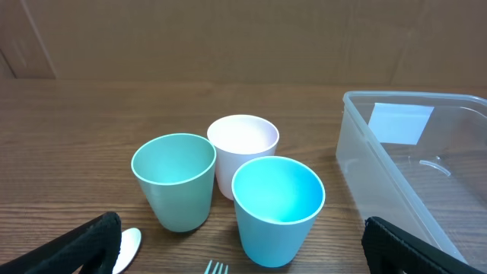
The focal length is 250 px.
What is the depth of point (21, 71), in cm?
56.6
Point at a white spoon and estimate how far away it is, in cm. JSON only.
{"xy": [131, 235], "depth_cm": 25.0}
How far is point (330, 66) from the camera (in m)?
0.571
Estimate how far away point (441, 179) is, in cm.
33.7
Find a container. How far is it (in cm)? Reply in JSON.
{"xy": [412, 149], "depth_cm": 36.7}
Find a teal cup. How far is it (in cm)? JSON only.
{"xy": [173, 160], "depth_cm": 27.6}
